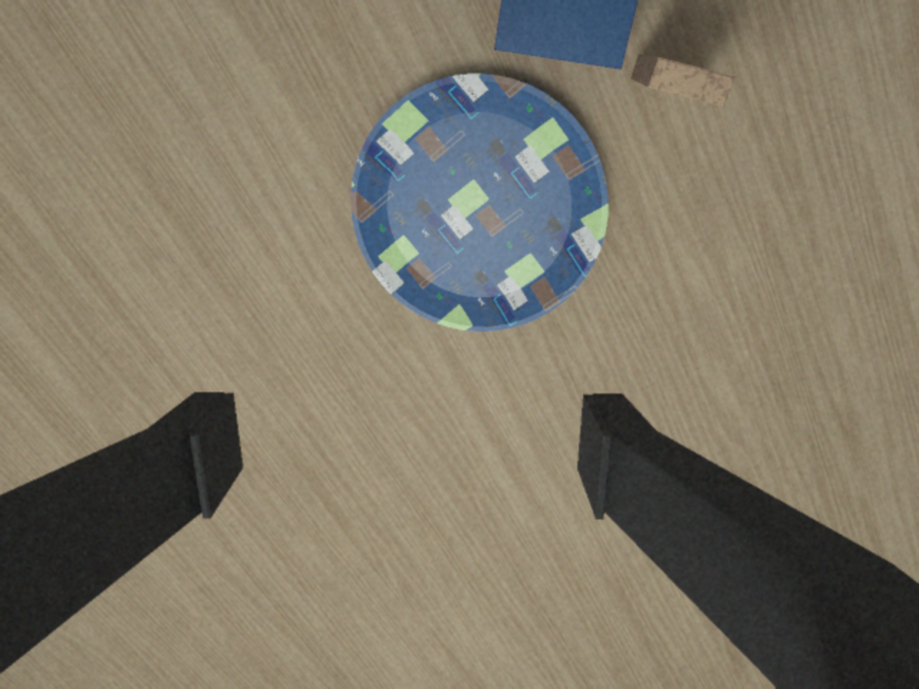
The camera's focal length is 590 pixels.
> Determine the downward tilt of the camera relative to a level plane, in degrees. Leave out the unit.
62
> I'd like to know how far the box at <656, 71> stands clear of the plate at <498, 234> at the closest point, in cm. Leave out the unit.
3.2
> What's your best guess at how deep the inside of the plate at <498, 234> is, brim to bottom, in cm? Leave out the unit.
0.9
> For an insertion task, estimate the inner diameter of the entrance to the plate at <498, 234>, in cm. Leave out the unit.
13.9
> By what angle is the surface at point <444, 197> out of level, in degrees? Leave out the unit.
0
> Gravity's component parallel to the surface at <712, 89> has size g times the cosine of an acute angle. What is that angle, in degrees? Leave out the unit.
90
